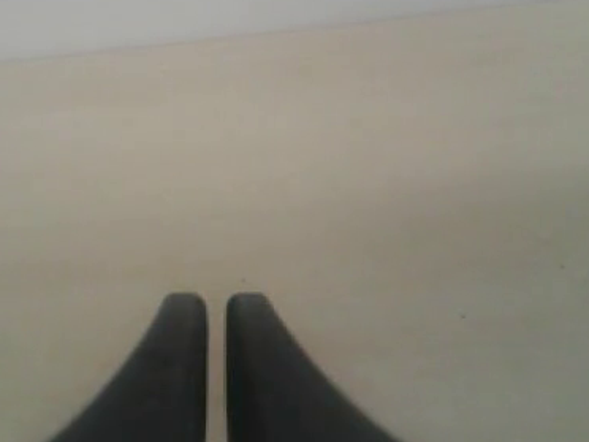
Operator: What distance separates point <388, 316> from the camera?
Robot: about 0.387 m
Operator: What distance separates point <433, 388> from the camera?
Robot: about 0.351 m
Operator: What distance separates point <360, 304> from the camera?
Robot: about 0.393 m
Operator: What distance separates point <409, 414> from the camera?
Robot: about 0.341 m
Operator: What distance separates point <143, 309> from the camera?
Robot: about 0.394 m
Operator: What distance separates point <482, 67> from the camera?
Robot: about 0.596 m
